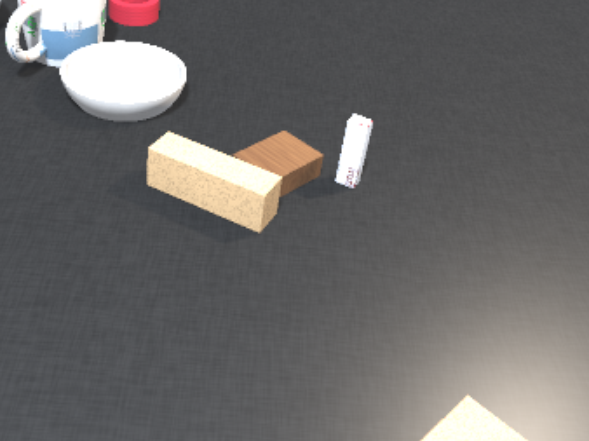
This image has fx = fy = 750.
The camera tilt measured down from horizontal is 39°.
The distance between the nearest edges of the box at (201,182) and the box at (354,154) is 0.060 m.
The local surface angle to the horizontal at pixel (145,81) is 1°.
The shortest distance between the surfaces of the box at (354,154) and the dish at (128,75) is 0.141 m.
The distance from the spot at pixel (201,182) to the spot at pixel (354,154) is 0.111 m.
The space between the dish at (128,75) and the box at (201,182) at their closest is 0.055 m.
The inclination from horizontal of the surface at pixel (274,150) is 0°.
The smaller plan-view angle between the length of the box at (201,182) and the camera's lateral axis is 26°.
